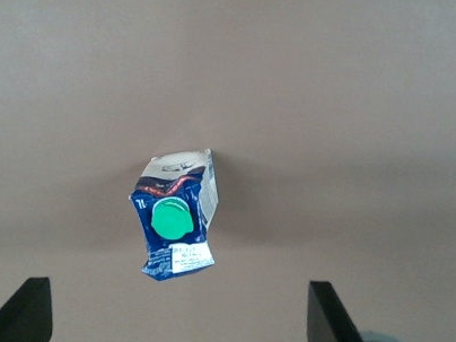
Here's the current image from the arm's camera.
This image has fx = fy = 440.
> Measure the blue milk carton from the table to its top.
The blue milk carton stands 20.0cm high.
